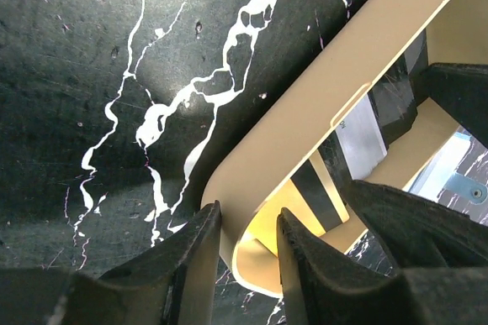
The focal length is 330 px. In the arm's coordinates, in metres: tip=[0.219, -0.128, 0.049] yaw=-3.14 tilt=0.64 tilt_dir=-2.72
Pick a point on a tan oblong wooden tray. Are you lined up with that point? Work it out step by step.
Tan oblong wooden tray: pixel (454, 10)
Going straight down, the gripper lands at: (210, 172)
Offset right in the picture ≈ 0.134 m
Offset up in the picture ≈ 0.070 m
Picture right, in the arm's axes = (cos(yaw), sin(yaw)) = (cos(-3.14), sin(-3.14)) = (-1.000, -0.002)
Picture up, in the arm's axes = (-sin(yaw), cos(yaw)) = (0.002, -1.000)
Move = offset right × picture right + offset up × picture up = 0.134 × (-1.000, -0.002) + 0.070 × (0.002, -1.000) = (-0.134, -0.070) m
Goal = tip + move = (0.219, -0.128) + (-0.134, -0.070) = (0.085, -0.198) m
Distance to move = √((-0.134)² + (-0.070)²) = 0.151 m
Lined up (within 0.02 m)? 0.151 ≥ 0.02, so no
